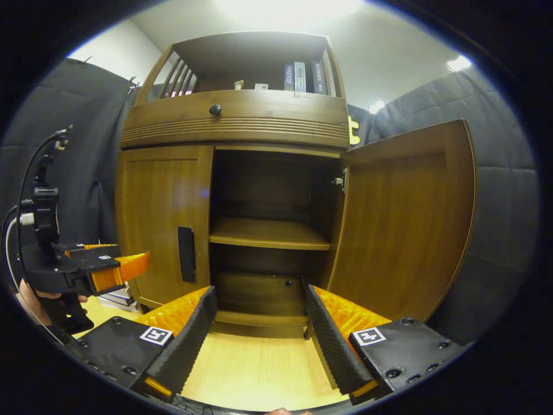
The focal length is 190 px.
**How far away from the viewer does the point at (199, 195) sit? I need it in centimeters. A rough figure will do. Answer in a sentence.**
The camera sees the point at (199, 195) at a depth of 33 centimeters.

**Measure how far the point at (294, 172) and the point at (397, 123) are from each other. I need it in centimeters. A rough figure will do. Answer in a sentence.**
The actual distance between the point at (294, 172) and the point at (397, 123) is close to 88 centimeters.

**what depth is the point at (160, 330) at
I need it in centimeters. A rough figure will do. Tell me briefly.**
The depth of the point at (160, 330) is 6 centimeters.

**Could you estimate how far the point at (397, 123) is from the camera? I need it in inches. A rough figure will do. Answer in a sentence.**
The estimated depth of the point at (397, 123) from the camera is 34 inches.

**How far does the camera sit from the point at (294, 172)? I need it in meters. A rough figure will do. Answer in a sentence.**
From the viewpoint of this photo, the point at (294, 172) is 0.66 meters away.

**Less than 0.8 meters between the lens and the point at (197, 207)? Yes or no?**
yes

